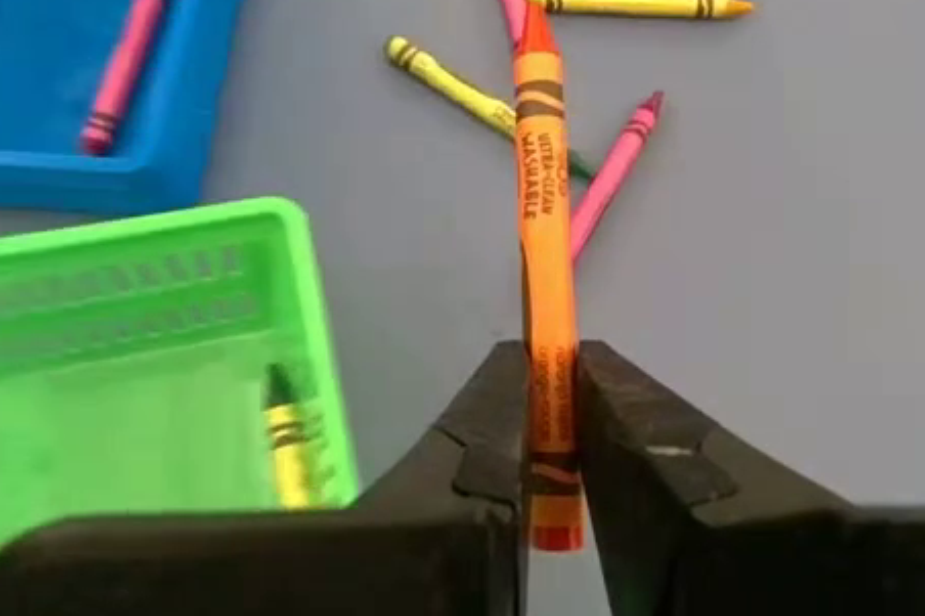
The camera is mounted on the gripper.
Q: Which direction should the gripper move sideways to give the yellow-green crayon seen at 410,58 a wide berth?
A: right
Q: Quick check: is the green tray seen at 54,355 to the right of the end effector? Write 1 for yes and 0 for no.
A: 0
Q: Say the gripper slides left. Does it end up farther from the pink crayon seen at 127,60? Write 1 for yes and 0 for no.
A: 0
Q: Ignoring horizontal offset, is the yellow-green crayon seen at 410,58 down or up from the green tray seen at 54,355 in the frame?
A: up
